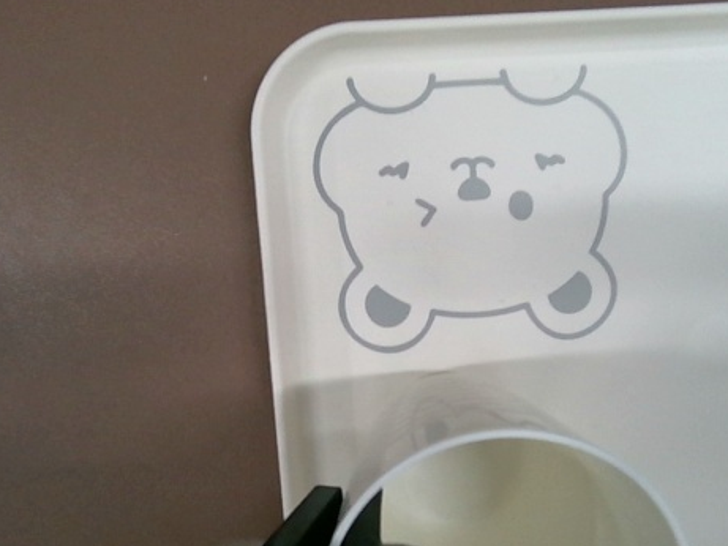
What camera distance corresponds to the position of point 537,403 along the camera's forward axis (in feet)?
0.678

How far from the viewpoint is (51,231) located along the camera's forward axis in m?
0.205

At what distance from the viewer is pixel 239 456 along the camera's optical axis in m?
0.208

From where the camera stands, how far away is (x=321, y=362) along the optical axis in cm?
20.5

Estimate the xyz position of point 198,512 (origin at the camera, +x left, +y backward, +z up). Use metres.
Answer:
(0.058, -0.209, -0.083)

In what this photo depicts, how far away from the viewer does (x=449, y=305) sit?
0.673 ft

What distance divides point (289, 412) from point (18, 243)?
0.106 meters

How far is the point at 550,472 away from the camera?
19.5cm

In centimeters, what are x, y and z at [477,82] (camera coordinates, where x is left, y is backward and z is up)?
(-3.7, -20.2, 6.2)

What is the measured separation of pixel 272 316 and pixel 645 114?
140mm

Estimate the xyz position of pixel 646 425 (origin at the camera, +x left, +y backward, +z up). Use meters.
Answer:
(-0.099, -0.208, -0.053)

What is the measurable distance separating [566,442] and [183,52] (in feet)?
0.546

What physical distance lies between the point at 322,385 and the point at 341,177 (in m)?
0.069

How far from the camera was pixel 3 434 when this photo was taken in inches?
8.15

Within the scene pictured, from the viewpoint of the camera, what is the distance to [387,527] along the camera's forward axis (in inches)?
8.01

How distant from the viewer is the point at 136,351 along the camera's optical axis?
0.679 ft

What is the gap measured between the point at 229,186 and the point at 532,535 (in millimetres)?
150

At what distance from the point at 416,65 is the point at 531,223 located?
6.4 cm
